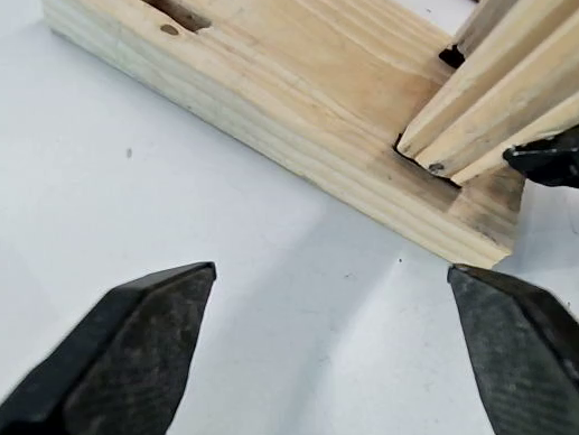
1. Check the photo: how much farther is the surface at (250, 71) than the surface at (557, 116)?
1: 6 cm
2: 11 cm
1
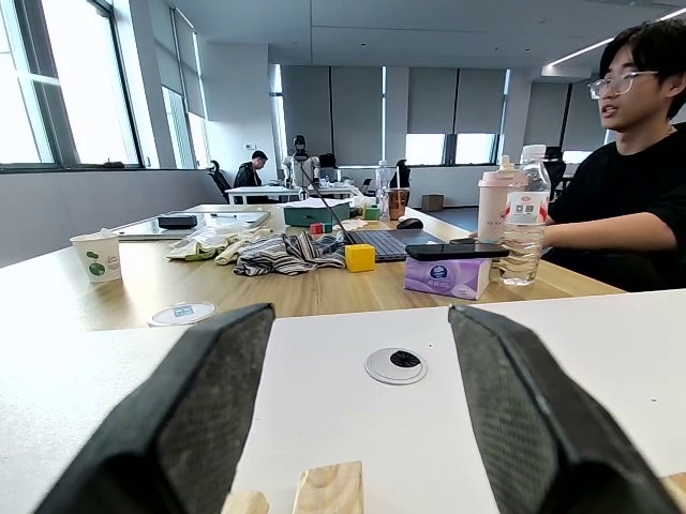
2. Check the photo: how much farther is the surface at (38, 394) than the surface at (456, 312)?
1: 6 cm
2: 13 cm
3: 9 cm
4: 19 cm
4
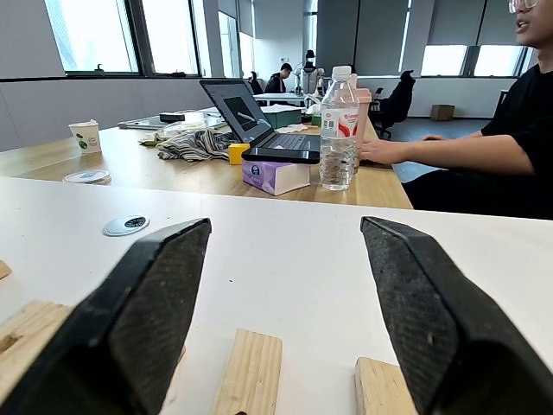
3. Check the photo: how much farther is the surface at (47, 259) than the surface at (327, 354)?
1: 27 cm
2: 11 cm
3: 17 cm
2
